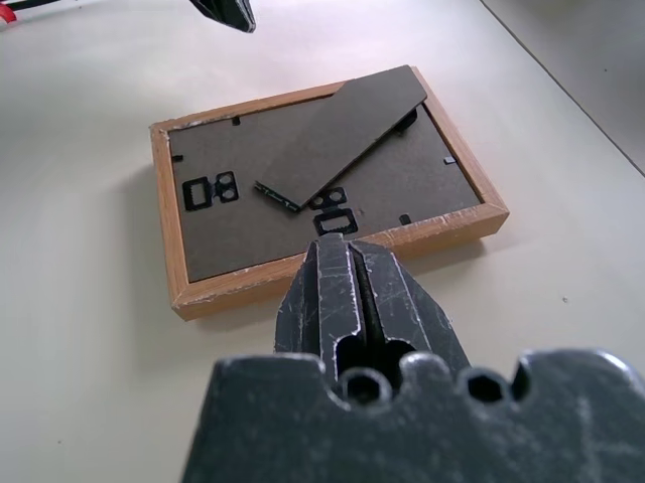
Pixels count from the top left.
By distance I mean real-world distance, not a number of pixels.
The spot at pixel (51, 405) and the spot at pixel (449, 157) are twenty-three centimetres apart.
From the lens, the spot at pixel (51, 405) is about seventeen centimetres away.
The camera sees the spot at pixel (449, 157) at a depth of twenty-two centimetres.
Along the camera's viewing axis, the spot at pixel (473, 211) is twenty centimetres out.
